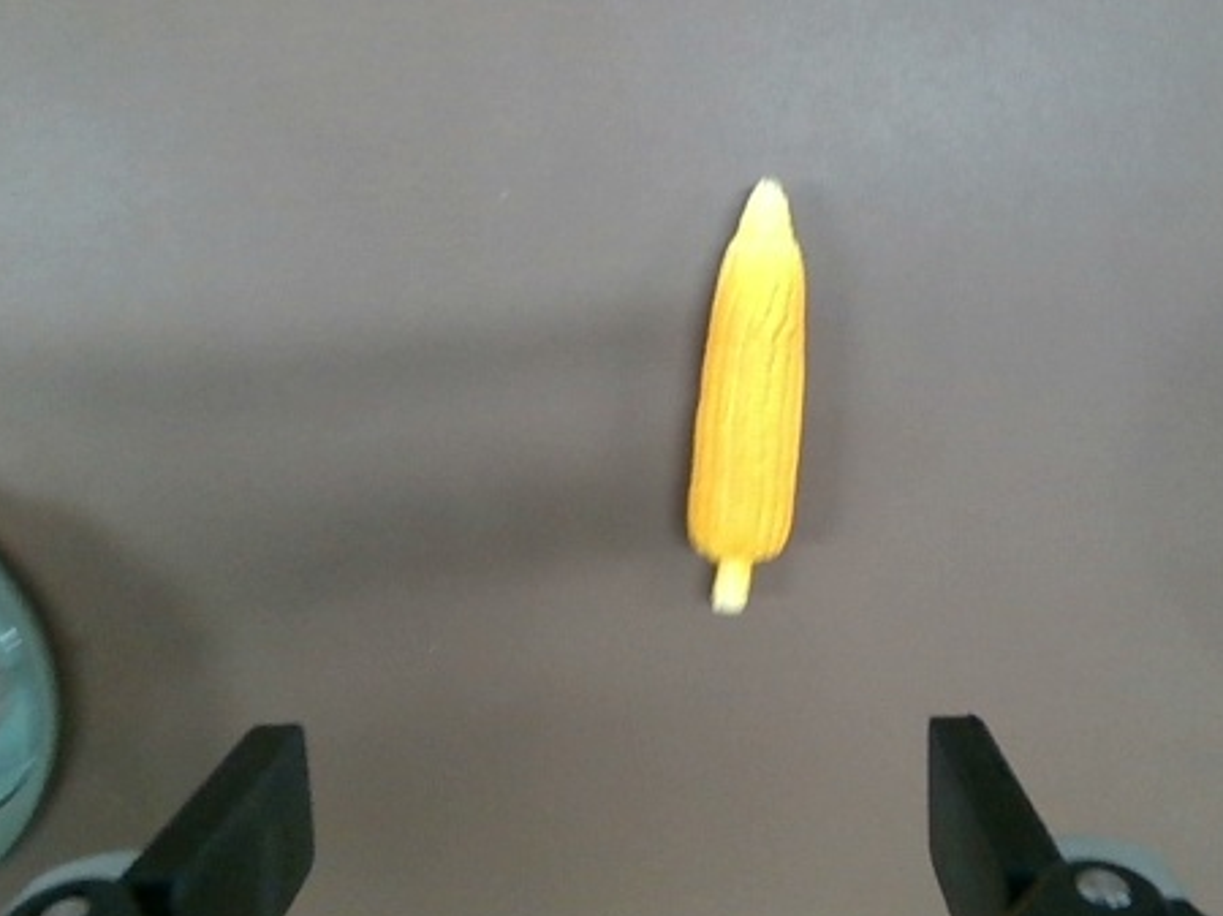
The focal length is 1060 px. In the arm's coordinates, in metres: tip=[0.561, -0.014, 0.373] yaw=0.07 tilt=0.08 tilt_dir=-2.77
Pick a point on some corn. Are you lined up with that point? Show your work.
Corn: at (754, 357)
Spot straight below the gripper: (713, 377)
Error right in the image: about 0.019 m
Error up in the image: about 0.010 m
Image right, in the arm's axes = (cos(yaw), sin(yaw)) = (cos(0.07), sin(0.07)) = (0.998, 0.070)
Image up, in the arm's axes = (-sin(yaw), cos(yaw)) = (-0.070, 0.998)
Move = error right * image right + error up * image up = 0.019 * (0.998, 0.070) + 0.010 * (-0.070, 0.998) = (0.018, 0.011) m
Target = tip + move = (0.561, -0.014) + (0.018, 0.011) = (0.579, -0.003) m
Length of the move = sqrt(0.018^2 + 0.011^2) = 0.021 m
Lined up (within 0.02 m)? 0.021 >= 0.02, so no
